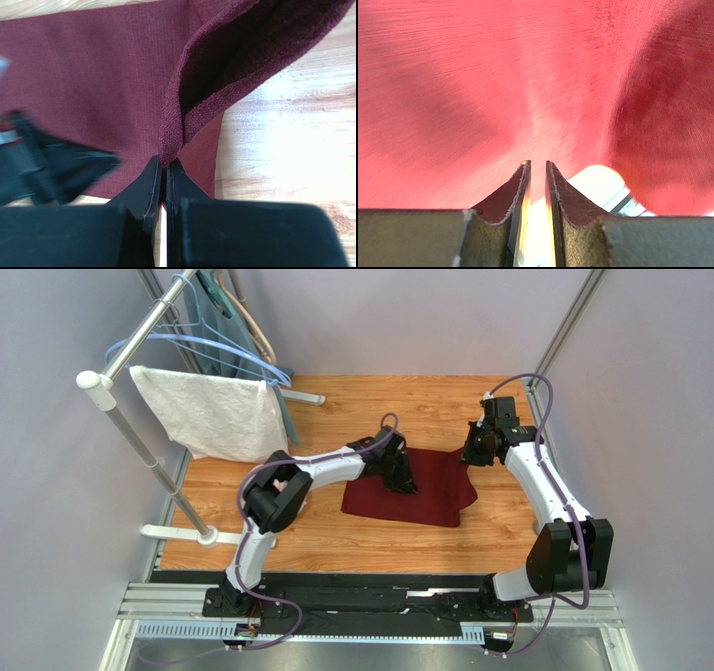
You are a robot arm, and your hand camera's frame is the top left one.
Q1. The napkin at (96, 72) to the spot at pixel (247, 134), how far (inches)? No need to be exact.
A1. about 8 inches

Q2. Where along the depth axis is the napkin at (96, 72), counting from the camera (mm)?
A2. about 286 millimeters

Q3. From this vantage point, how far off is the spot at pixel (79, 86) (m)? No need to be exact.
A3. about 0.30 meters

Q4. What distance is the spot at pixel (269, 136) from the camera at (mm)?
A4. about 268 millimeters

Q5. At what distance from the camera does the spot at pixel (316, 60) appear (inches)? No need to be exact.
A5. about 9 inches

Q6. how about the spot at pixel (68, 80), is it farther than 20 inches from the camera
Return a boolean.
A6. false

